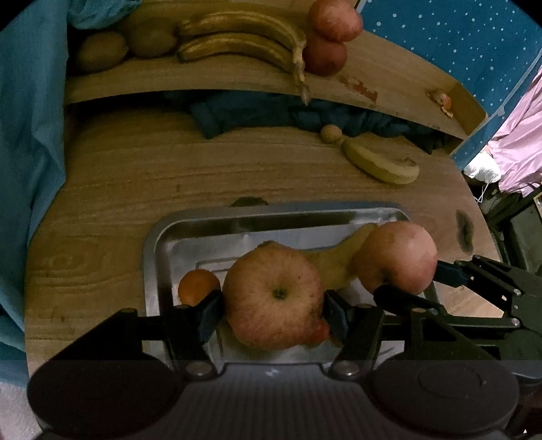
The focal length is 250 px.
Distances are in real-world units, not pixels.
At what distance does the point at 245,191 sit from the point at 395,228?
0.145m

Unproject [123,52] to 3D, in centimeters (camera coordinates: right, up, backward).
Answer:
(-16.3, 19.8, -18.3)

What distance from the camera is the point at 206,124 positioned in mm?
244

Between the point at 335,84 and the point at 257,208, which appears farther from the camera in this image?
the point at 335,84

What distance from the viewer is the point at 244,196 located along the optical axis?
24.3cm

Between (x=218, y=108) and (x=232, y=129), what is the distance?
0.133 ft

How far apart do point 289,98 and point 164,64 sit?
15.0 cm

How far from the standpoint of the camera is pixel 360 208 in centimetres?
25.8

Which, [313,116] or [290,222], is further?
[313,116]

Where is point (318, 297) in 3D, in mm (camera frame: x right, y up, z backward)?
(25, -35, -133)

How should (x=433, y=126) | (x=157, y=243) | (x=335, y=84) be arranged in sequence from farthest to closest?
(x=433, y=126), (x=335, y=84), (x=157, y=243)

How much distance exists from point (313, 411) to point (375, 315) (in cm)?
5.9

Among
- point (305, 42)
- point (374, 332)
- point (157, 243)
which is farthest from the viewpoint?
point (305, 42)

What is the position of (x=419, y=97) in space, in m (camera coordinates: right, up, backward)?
(0.265, 0.246, -0.348)

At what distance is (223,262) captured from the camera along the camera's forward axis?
0.684 ft

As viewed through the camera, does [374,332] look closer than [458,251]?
Yes

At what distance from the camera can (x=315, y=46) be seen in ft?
0.749

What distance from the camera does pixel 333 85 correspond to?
267 mm

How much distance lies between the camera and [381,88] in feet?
1.014

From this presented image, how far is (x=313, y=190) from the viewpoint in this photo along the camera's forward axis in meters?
0.270

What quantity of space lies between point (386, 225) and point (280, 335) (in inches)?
4.38

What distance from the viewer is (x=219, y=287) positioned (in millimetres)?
181

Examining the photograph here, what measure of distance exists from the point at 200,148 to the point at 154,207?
0.086 meters
